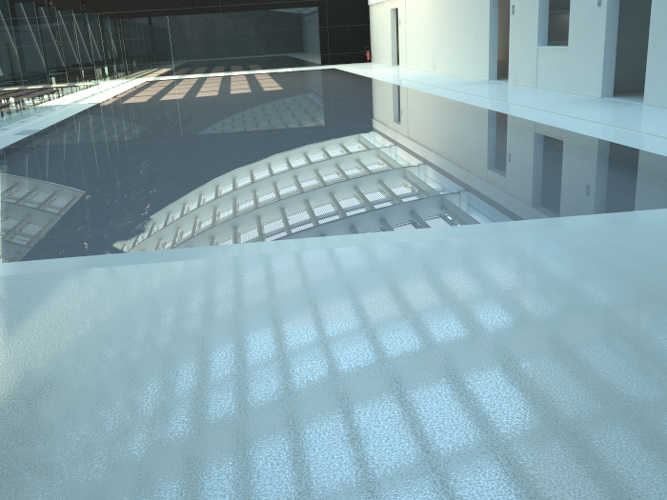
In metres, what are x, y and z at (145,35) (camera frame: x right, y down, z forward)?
(-8.82, -9.87, 40.85)

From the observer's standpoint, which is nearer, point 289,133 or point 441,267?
point 441,267

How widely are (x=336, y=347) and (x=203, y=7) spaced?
40.4 metres

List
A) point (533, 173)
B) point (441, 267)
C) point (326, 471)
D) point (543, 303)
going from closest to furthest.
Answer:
point (326, 471), point (543, 303), point (441, 267), point (533, 173)

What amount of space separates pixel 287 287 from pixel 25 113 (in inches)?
678

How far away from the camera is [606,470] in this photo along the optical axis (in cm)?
272

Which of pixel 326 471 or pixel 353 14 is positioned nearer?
pixel 326 471

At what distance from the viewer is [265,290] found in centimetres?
505

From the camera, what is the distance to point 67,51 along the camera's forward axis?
26642 millimetres

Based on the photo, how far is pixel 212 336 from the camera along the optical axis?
14.1ft

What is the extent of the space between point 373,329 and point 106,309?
166 centimetres

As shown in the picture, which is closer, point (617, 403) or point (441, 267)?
point (617, 403)

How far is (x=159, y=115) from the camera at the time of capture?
760 inches

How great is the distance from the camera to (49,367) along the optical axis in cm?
398

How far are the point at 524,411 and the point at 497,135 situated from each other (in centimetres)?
930

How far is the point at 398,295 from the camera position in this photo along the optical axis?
189 inches

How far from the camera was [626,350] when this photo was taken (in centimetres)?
378

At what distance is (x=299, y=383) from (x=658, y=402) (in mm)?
1479

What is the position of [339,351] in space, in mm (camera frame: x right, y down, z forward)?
(30, 489, 3964)

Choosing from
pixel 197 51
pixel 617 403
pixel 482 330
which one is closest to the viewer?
pixel 617 403

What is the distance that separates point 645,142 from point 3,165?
28.6 ft

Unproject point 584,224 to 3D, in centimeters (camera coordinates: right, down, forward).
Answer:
(189, -18, 639)

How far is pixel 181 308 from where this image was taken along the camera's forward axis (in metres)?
4.80
